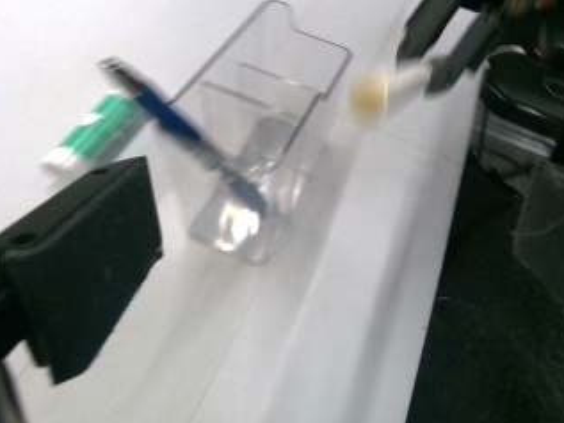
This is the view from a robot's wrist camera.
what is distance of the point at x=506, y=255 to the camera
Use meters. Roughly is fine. 0.29 meters
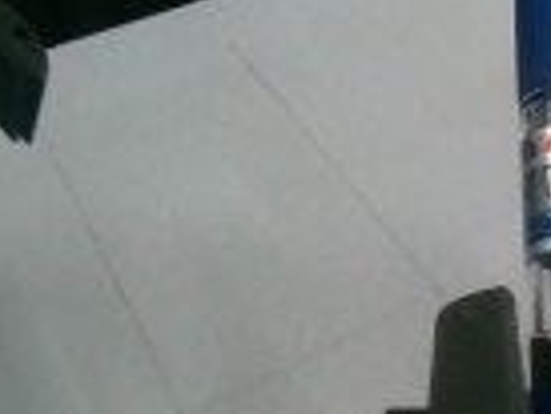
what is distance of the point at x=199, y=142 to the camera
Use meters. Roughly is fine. 0.38 meters
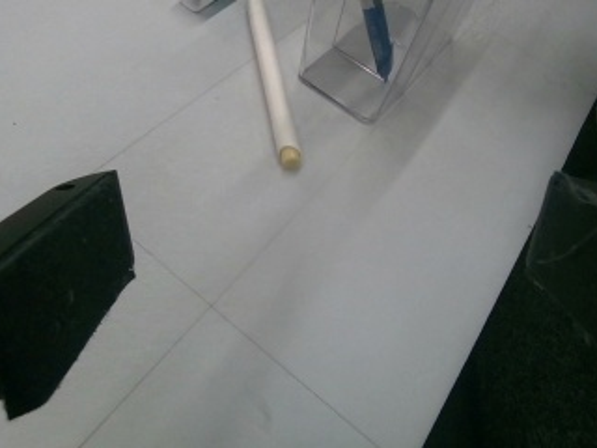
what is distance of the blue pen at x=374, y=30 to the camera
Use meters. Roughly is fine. 0.22 meters
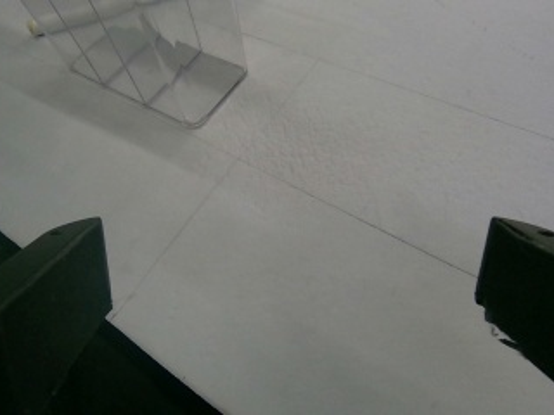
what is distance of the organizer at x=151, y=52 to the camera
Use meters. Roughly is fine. 0.18 meters
